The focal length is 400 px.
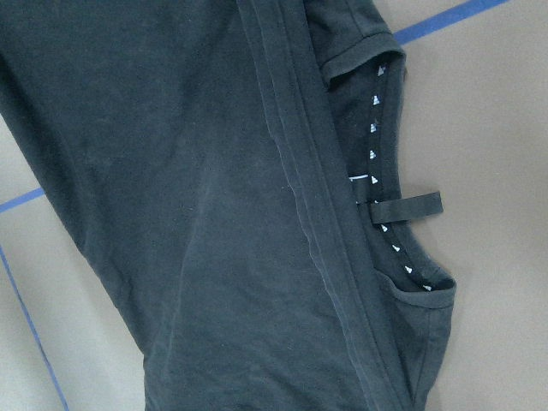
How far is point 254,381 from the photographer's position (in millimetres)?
404

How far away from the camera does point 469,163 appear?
0.279 meters

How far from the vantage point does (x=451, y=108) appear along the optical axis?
275mm

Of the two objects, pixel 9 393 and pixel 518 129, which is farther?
pixel 9 393

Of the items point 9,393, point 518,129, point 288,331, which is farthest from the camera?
point 9,393

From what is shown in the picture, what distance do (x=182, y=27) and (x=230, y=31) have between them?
0.045 m

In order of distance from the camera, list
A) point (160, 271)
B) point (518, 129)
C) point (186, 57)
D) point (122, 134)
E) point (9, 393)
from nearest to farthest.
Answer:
1. point (518, 129)
2. point (186, 57)
3. point (122, 134)
4. point (160, 271)
5. point (9, 393)

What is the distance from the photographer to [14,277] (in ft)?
1.799

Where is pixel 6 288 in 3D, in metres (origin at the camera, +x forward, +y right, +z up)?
(0.561, -0.382, -0.119)

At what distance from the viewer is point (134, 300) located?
454 millimetres

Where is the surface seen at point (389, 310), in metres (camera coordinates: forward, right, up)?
(0.317, 0.091, -0.085)

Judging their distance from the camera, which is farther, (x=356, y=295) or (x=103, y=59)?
(x=103, y=59)

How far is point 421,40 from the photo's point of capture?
0.892 ft

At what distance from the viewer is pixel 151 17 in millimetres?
339

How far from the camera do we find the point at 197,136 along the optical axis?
0.353m

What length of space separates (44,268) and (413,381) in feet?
1.504

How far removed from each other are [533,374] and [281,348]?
0.673ft

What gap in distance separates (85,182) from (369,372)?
343 millimetres

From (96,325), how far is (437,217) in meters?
0.423

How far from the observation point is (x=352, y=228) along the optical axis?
11.18 inches

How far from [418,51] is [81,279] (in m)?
0.444

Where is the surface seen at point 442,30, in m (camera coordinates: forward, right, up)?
(0.265, 0.112, 0.117)

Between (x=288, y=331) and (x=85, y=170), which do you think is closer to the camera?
(x=288, y=331)
